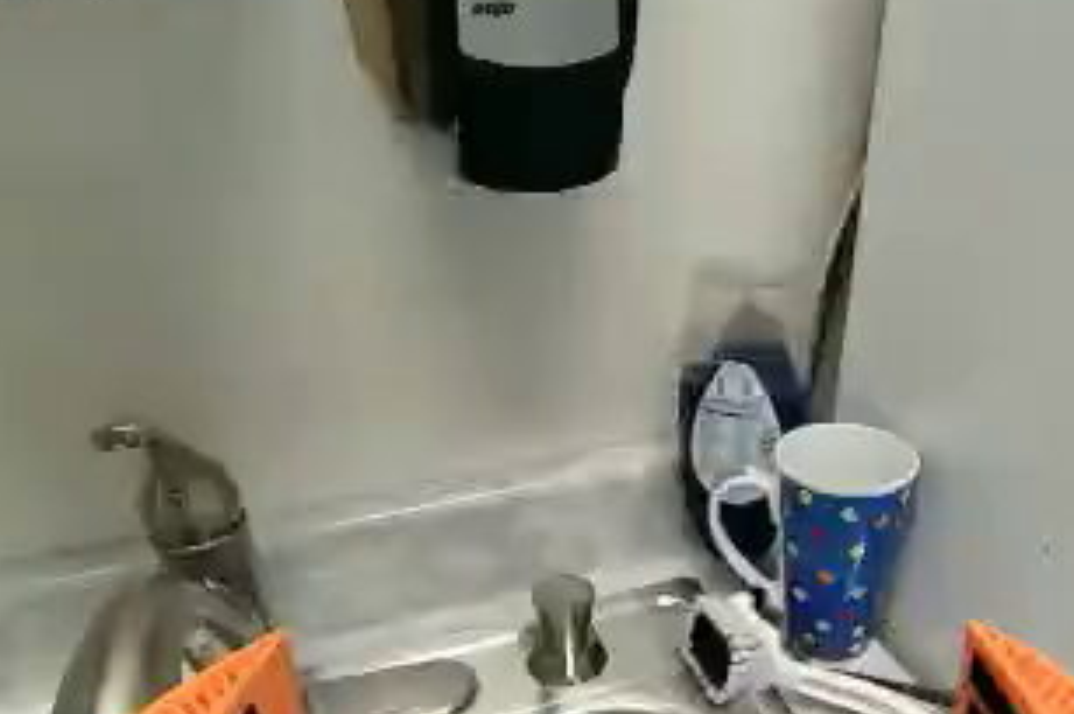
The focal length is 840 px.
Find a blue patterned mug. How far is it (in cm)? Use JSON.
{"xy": [841, 540], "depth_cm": 50.9}
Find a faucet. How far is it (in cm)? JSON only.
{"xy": [197, 533], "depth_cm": 42.7}
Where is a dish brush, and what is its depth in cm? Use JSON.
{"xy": [869, 698], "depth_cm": 51.0}
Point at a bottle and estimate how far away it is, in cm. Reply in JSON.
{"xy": [736, 407], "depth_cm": 55.9}
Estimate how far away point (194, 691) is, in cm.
15.0
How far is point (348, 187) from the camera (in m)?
0.488
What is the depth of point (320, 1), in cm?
43.9
